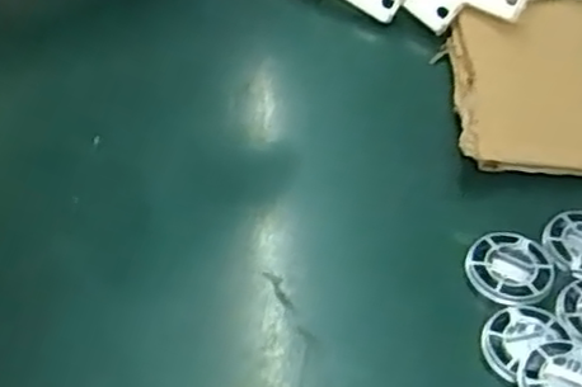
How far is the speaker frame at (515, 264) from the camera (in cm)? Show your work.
Opposite edges: (463, 268), (555, 268)
Actual size ≈ 4.3 cm
Size in pixels = 555 - 463 = 92 px
Focal length ≈ 830 px
Depth = focal length × actual size / size in pixels = 830 × 4.3 / 92 = 38.8 cm
